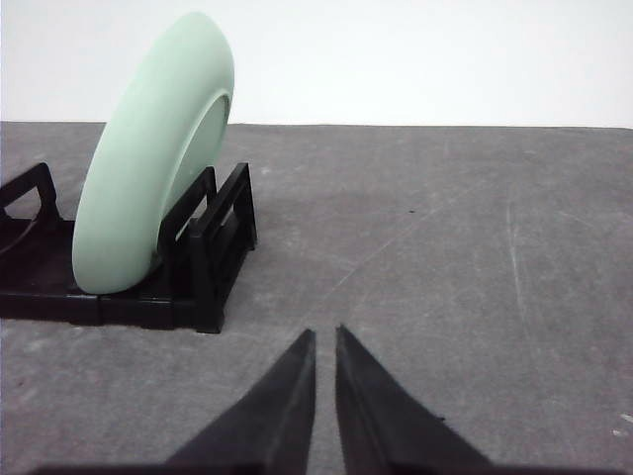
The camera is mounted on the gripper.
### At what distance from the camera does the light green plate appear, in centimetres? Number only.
23.4

